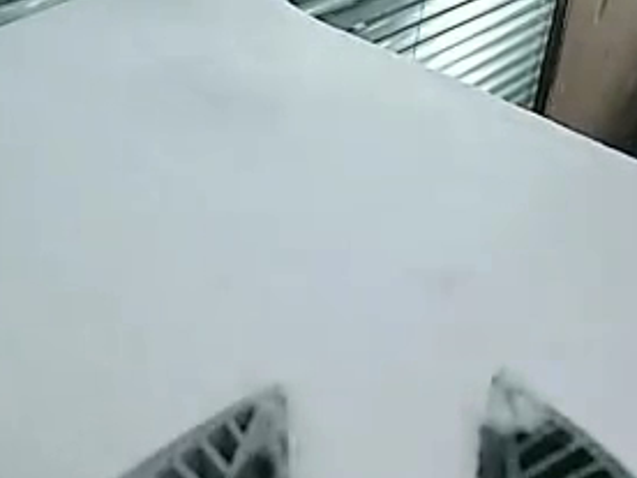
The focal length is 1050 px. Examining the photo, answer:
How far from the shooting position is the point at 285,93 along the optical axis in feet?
1.496

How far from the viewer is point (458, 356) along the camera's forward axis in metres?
0.344

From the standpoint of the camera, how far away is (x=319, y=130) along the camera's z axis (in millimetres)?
438

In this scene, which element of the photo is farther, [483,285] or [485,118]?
[485,118]

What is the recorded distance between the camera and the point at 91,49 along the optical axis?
1.510 ft

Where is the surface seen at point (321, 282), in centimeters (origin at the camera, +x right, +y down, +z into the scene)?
(0.1, 1.5, 36.3)

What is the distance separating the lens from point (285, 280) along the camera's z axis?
36.1 cm

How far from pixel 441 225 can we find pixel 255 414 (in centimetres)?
27.7

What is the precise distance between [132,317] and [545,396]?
135 mm

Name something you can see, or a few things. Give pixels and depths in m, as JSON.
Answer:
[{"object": "white table", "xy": [181, 188], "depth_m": 0.392}]

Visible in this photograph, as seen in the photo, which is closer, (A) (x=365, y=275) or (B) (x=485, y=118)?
(A) (x=365, y=275)

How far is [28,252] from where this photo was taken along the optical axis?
0.353 metres

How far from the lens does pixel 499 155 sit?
0.444 m

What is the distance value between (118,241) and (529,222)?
0.522ft

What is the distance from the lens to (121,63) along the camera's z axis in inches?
17.92

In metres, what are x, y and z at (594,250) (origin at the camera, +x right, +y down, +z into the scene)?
(0.106, 0.004, 0.401)

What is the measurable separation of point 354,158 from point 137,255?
10.7cm
